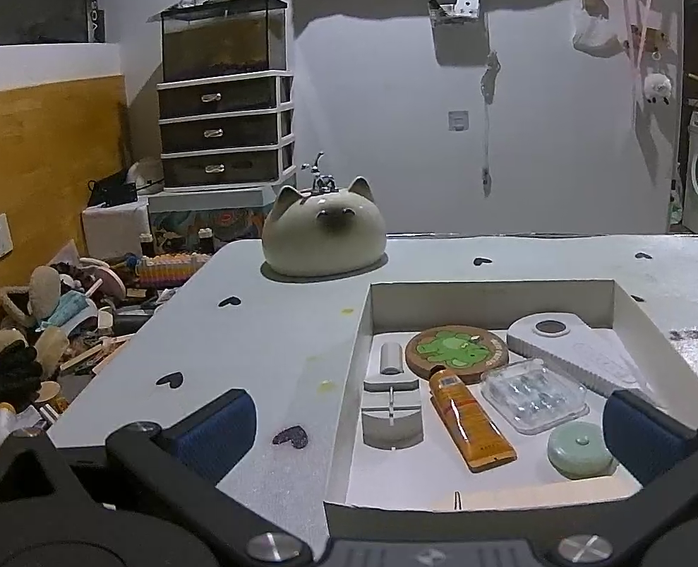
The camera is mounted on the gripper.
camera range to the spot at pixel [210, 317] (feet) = 2
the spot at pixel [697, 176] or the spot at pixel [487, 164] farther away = spot at pixel [697, 176]
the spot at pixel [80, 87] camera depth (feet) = 4
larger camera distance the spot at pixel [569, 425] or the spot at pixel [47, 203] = spot at pixel [47, 203]
